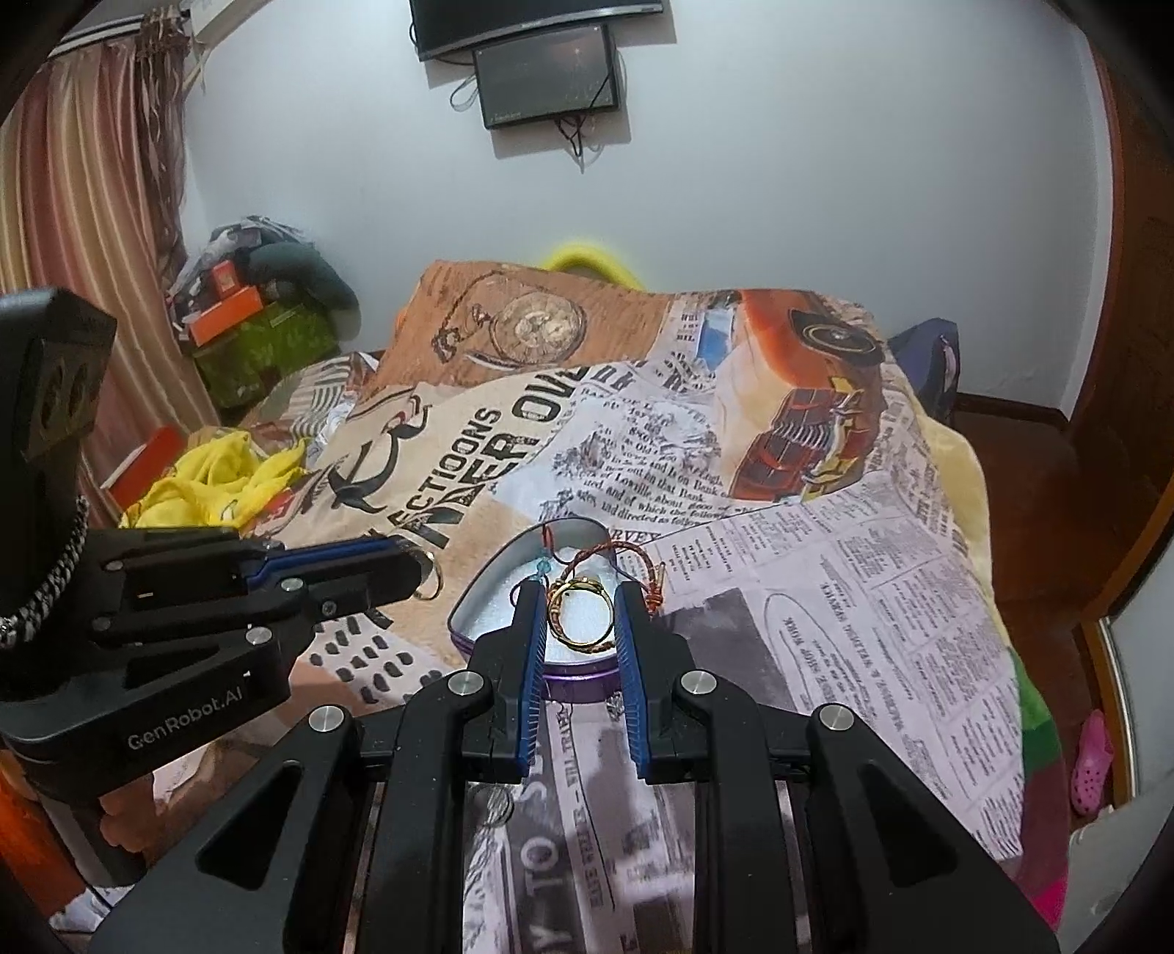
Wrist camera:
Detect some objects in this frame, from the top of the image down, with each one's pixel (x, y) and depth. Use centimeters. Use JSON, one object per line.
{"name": "orange box", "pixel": [224, 277], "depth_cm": 104.8}
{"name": "orange box", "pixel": [243, 304], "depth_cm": 112.3}
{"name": "dark blue bag", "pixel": [927, 352], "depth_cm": 95.5}
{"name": "purple heart-shaped box", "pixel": [591, 679], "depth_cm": 18.6}

